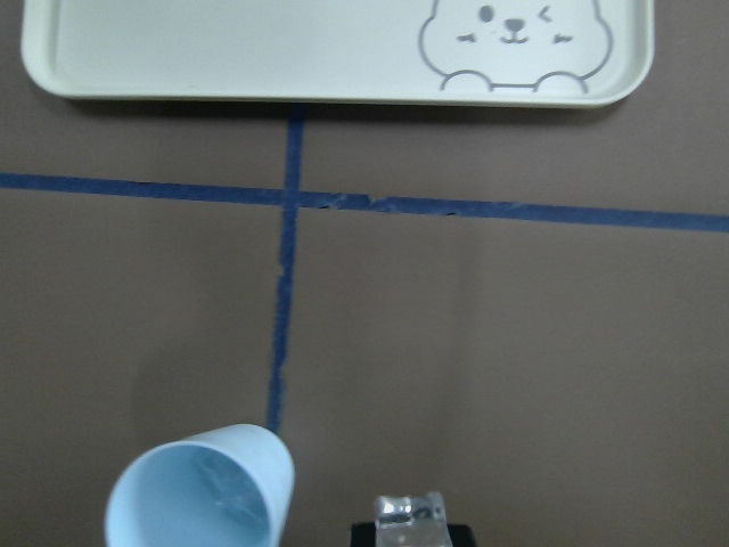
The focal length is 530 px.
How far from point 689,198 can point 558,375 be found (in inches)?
4.98

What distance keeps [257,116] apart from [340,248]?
3.83 inches

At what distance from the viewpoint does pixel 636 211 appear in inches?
11.98

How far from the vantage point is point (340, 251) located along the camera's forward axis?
0.32 metres

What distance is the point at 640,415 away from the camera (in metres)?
0.30

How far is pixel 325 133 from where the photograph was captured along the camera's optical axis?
32.2 centimetres

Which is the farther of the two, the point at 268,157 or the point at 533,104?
the point at 268,157

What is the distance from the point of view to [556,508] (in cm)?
29.8

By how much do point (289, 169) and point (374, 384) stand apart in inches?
5.50

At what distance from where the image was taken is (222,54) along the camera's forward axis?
0.33m

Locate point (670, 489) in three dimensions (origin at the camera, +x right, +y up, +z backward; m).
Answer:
(0.171, -0.122, -0.294)

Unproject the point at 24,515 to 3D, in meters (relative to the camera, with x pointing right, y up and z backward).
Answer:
(-0.211, -0.151, -0.323)

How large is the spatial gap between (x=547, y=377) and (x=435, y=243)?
10.1 cm

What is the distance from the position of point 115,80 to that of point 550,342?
0.31 meters

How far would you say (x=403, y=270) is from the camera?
1.027ft

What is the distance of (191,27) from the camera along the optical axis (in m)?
0.33

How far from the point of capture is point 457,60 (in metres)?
0.32

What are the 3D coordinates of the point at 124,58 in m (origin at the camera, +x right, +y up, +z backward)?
(-0.152, 0.135, -0.332)

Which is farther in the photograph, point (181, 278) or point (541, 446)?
point (181, 278)
